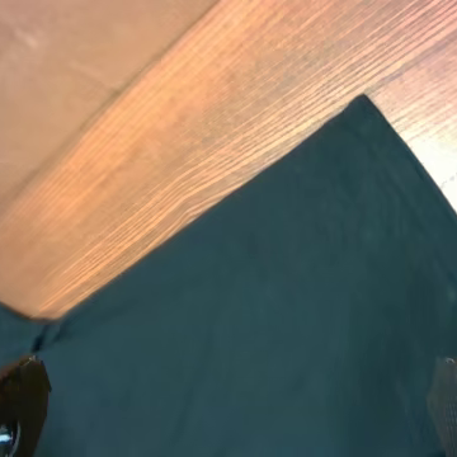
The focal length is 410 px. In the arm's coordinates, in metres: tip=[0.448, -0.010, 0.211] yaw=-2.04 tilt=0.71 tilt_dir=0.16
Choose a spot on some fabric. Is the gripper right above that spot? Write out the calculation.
Fabric: pixel (255, 348)
Spot straight below the gripper: (382, 312)
Error right in the image: about -0.099 m
Error up in the image: about -0.032 m
Image right, in the arm's axes = (cos(yaw), sin(yaw)) = (cos(-2.04), sin(-2.04)) = (-0.452, -0.892)
Image up, in the arm's axes = (-sin(yaw), cos(yaw)) = (0.892, -0.452)
Move = error right * image right + error up * image up = -0.099 * (-0.452, -0.892) + (-0.032) * (0.892, -0.452) = (0.016, 0.103) m
Goal = tip + move = (0.448, -0.010) + (0.016, 0.103) = (0.464, 0.093) m
Distance to move = sqrt(0.016^2 + 0.103^2) = 0.104 m
Lined up (within 0.02 m)? 0.104 >= 0.02, so no
